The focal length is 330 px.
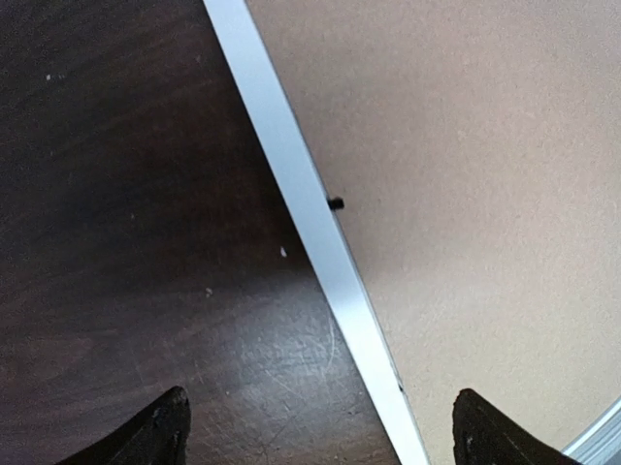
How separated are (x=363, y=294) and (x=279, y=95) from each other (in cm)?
9.0

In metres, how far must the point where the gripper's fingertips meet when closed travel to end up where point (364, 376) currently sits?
0.059

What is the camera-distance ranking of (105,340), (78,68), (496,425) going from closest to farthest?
(496,425) < (78,68) < (105,340)

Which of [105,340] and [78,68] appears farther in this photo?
[105,340]

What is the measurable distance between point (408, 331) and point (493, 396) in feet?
0.291

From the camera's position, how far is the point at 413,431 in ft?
0.522

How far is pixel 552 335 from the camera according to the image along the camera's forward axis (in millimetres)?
172

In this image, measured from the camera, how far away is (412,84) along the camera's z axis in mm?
131

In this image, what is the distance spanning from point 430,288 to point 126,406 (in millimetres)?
176

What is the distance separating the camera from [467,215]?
145mm

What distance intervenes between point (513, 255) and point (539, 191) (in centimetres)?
3.9

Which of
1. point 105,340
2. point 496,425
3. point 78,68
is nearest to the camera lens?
point 496,425

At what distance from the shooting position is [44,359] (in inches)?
5.29

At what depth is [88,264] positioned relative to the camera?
131 millimetres

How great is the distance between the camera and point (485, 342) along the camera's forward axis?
0.526ft

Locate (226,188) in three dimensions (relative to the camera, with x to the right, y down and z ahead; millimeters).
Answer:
(-40, -23, 136)

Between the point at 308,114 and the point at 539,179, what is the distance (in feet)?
0.422

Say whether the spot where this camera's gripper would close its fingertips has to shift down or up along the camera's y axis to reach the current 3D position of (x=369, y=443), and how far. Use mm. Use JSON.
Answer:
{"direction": "down", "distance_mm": 70}

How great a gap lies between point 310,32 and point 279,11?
1.7cm

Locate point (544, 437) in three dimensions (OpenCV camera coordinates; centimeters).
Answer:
(19.3, 16.7, 19.8)

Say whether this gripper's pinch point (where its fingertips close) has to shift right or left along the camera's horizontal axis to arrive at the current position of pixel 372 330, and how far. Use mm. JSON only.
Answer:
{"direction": "right", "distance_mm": 23}

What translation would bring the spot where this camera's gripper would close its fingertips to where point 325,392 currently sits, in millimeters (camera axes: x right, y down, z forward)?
(3, 27, 68)

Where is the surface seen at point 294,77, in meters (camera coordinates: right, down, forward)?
(-0.010, -0.069, 0.123)

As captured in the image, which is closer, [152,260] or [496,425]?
[496,425]

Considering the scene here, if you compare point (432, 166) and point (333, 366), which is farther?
point (333, 366)

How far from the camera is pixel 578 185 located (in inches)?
6.16

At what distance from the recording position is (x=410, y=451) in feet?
0.531
